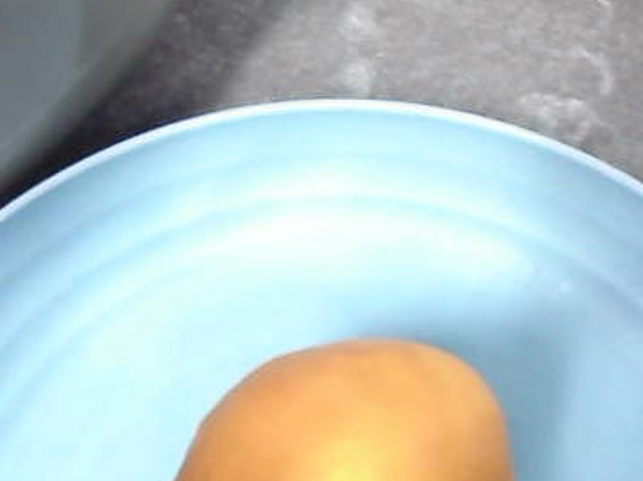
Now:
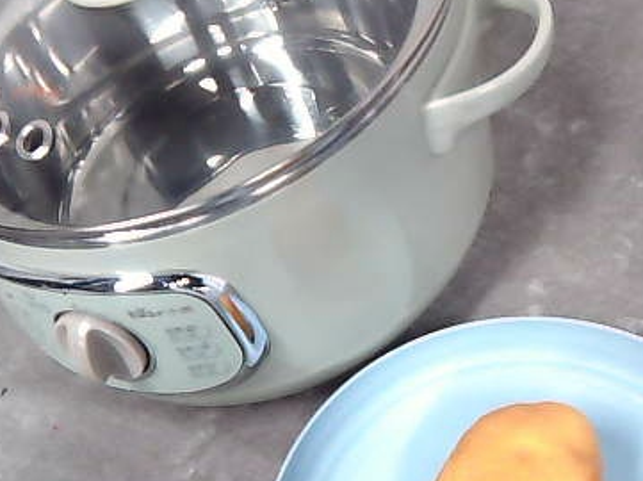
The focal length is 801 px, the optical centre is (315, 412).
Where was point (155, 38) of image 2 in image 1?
out of view
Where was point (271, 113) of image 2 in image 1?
out of view
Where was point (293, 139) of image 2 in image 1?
out of view
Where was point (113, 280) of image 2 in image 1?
out of view
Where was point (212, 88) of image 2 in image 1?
out of view
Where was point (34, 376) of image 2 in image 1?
out of view
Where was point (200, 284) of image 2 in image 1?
out of view
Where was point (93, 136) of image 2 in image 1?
out of view
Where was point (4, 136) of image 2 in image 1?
out of view
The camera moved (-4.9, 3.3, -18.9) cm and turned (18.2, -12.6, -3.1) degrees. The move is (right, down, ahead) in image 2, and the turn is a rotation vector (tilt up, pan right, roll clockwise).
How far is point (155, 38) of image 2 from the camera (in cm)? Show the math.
Match in image 1: out of view, so can't triangulate
Depth by eye ≈ 42.5 cm
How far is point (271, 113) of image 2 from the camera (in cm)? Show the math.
Match in image 1: out of view, so can't triangulate
Depth by eye ≈ 45.2 cm
